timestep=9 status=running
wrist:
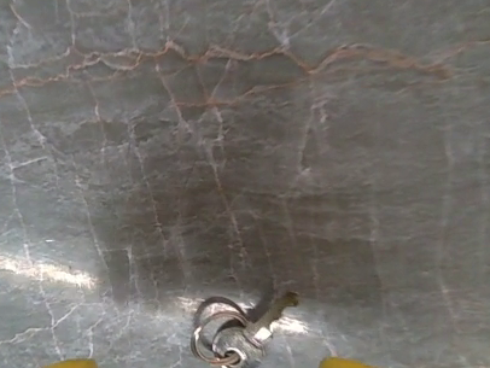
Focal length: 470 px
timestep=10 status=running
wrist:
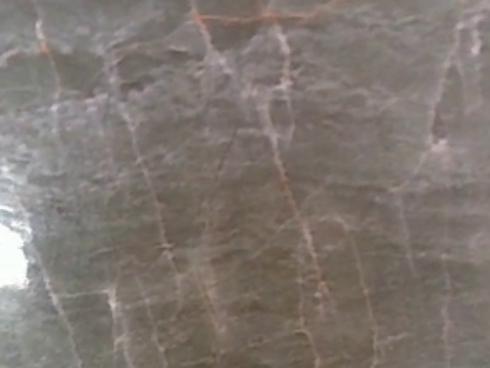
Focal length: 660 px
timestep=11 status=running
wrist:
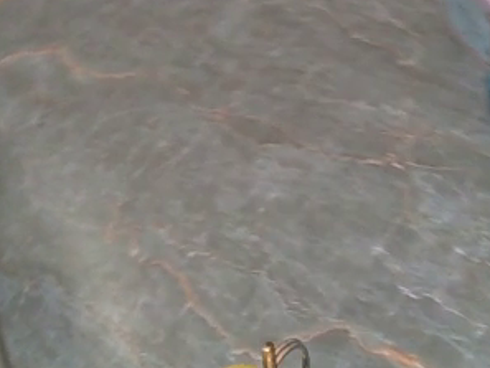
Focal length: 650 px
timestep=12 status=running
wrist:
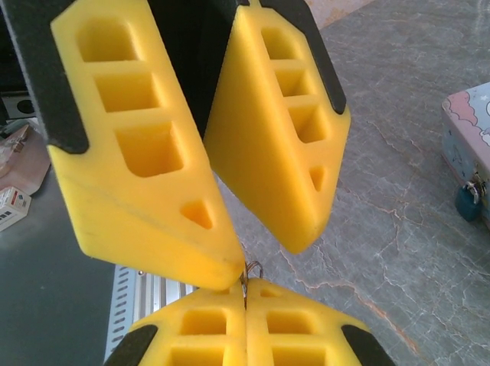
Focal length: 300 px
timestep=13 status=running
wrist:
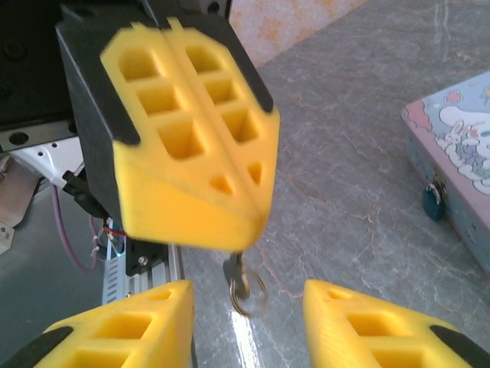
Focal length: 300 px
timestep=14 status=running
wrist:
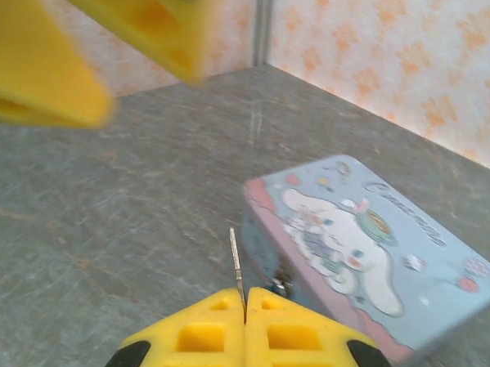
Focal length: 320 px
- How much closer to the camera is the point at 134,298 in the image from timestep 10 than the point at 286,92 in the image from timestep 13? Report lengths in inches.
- 18.2 inches.
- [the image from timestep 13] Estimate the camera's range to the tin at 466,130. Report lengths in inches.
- 10.5 inches.
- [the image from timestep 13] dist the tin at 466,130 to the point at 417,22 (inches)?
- 13.6 inches.
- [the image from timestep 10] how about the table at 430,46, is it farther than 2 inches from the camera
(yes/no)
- Yes.
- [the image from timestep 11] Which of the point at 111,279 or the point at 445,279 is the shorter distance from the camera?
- The point at 445,279.
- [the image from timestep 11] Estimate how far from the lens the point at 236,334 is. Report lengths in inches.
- 12.9 inches.
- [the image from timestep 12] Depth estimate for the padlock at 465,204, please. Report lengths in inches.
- 10.9 inches.
